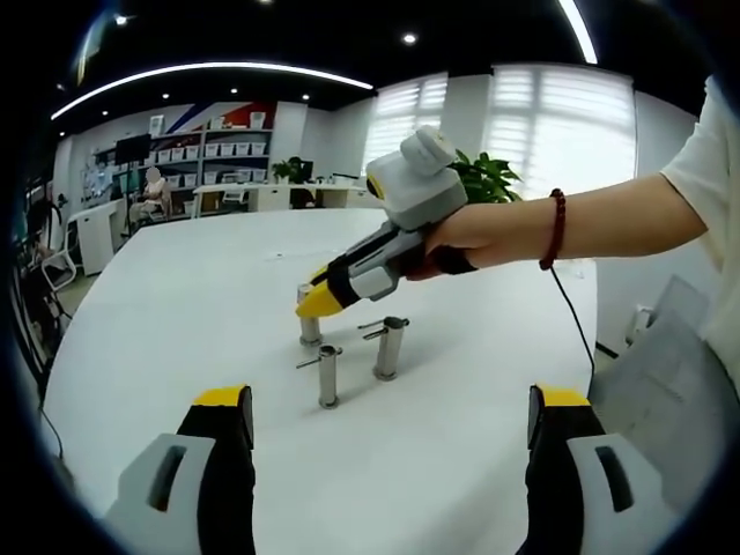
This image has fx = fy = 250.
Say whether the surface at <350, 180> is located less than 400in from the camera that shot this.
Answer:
Yes.
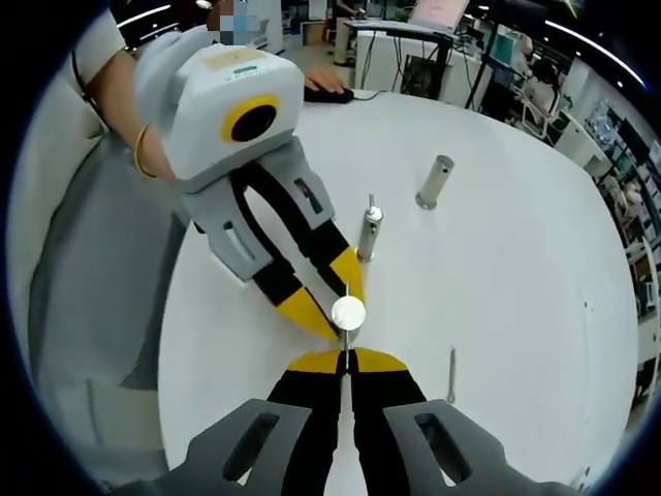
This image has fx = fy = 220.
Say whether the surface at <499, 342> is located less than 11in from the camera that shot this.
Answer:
Yes.
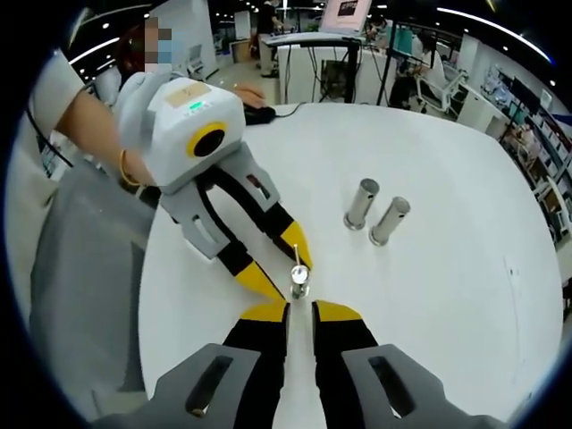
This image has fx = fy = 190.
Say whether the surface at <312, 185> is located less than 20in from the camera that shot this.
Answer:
Yes.
